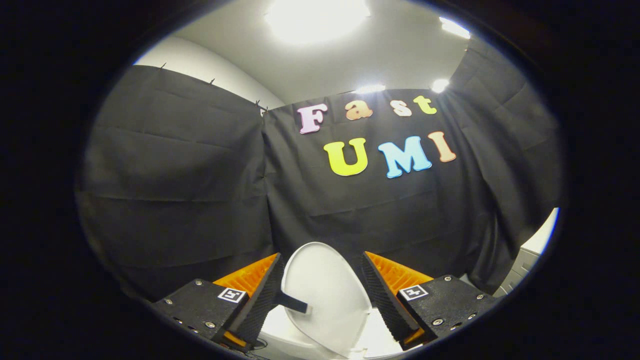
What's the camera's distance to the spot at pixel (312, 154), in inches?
Roughly 46.9in.
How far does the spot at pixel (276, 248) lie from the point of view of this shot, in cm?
Approximately 102.6cm.
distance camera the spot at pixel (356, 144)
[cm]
Approximately 119.1cm.
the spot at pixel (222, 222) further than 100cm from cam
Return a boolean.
False
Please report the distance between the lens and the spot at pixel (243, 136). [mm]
1048mm, roughly.
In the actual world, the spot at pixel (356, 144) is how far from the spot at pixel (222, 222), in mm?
Close to 1077mm.
